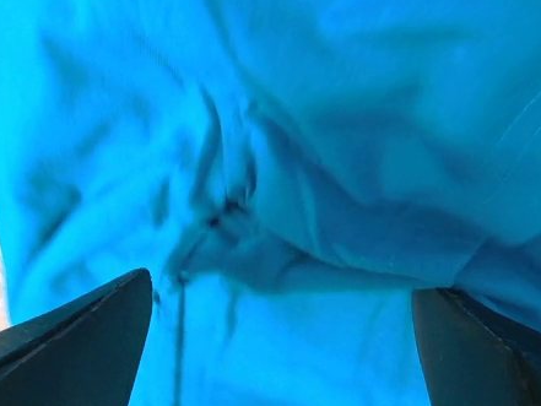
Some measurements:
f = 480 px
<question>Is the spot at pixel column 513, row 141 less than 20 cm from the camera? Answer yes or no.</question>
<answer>yes</answer>
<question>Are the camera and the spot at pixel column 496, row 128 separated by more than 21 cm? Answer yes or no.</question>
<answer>no</answer>
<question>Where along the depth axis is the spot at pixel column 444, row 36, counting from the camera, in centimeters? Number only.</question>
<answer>11.0</answer>
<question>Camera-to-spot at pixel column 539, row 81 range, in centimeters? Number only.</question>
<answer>10.8</answer>
